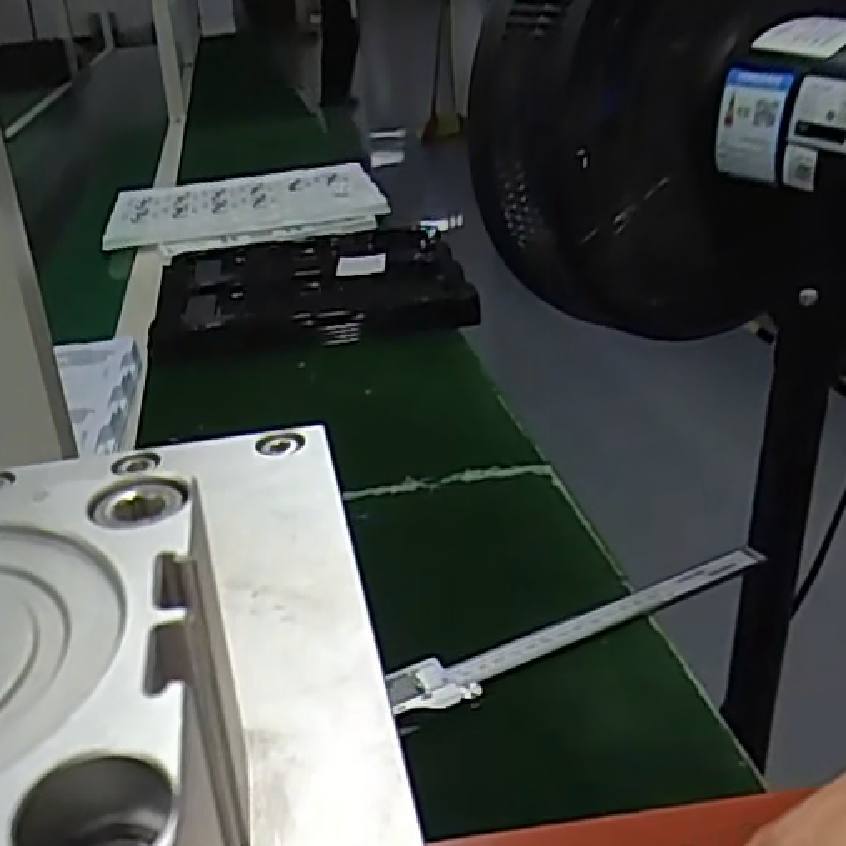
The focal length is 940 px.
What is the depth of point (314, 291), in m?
1.01
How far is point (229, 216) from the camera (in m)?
1.33
